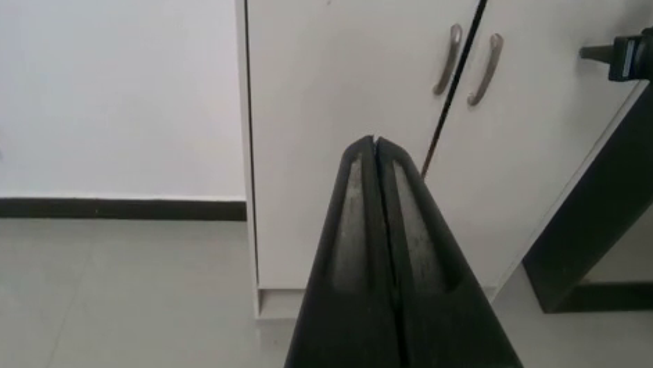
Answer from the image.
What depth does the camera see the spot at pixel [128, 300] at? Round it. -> Close to 44 inches.
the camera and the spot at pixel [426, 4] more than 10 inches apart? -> yes
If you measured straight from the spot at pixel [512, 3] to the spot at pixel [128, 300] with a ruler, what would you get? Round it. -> About 41 inches.
